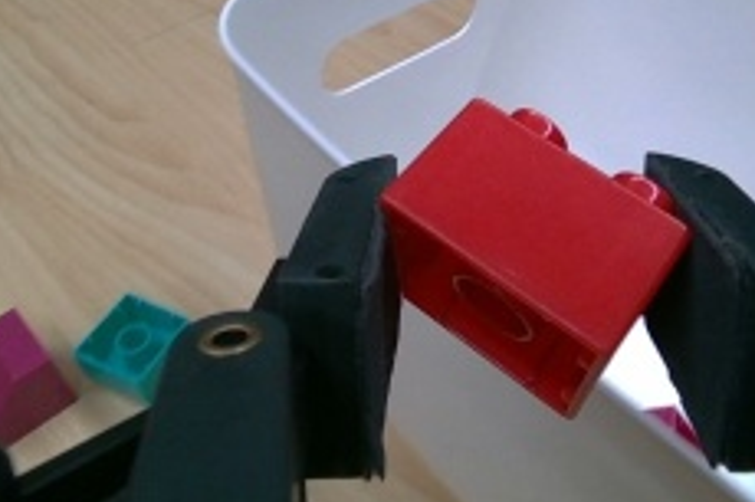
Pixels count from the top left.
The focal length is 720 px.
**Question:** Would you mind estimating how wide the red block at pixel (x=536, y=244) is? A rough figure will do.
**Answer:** Approx. 3 centimetres

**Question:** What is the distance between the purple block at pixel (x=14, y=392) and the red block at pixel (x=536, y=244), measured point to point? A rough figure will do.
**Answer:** Approx. 25 centimetres

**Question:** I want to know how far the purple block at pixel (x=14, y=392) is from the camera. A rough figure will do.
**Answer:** Approx. 25 centimetres

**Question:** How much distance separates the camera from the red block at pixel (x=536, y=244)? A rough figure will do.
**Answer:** Approx. 9 centimetres

